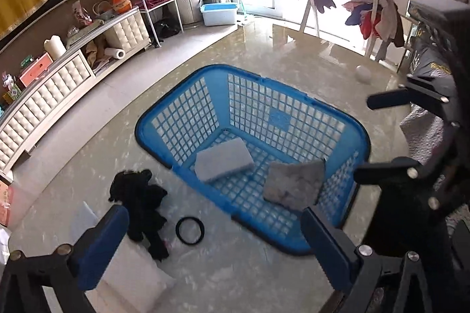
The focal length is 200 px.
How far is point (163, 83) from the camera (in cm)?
51.3
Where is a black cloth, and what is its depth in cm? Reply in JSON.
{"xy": [143, 203], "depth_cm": 29.0}
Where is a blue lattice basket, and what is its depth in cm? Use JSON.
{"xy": [142, 130], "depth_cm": 24.8}
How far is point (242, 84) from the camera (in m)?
0.30
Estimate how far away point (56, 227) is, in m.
0.32
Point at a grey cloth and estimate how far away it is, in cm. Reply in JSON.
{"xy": [294, 186], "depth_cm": 28.9}
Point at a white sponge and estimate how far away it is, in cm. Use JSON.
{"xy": [223, 158], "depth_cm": 33.5}
